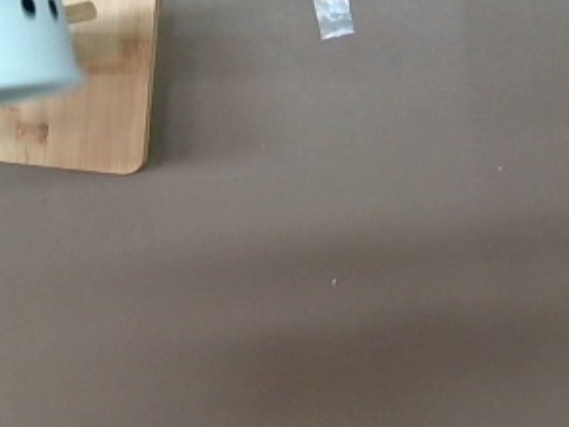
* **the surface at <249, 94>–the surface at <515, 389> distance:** 29.1cm
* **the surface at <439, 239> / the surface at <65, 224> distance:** 27.3cm
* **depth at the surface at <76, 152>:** 54.2cm
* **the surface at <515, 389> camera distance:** 55.1cm
